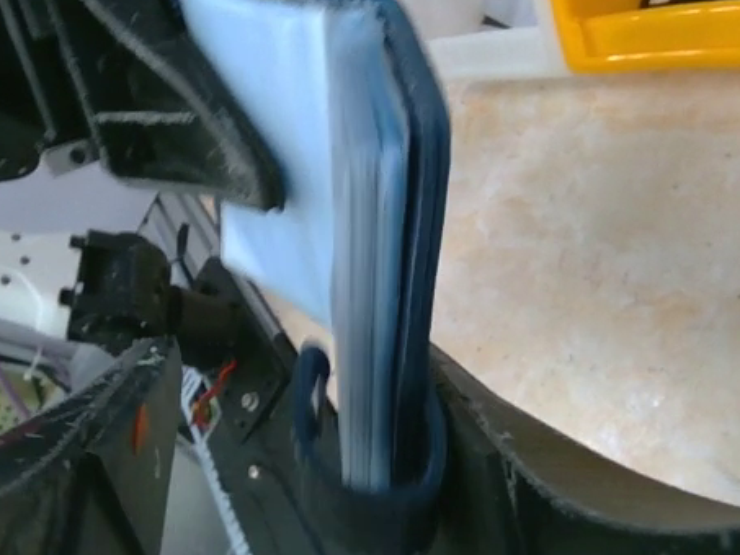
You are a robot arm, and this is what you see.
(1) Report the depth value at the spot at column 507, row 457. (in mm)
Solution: Approx. 87 millimeters
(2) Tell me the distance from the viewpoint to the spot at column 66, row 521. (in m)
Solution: Approx. 0.080 meters
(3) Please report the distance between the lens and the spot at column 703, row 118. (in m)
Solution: Approx. 0.349 meters
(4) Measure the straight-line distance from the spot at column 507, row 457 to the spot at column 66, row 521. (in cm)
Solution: Approx. 5.2 centimeters
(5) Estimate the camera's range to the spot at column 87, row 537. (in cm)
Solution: Approx. 8.8 centimeters
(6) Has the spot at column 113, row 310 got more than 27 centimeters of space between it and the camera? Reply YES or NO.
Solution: YES
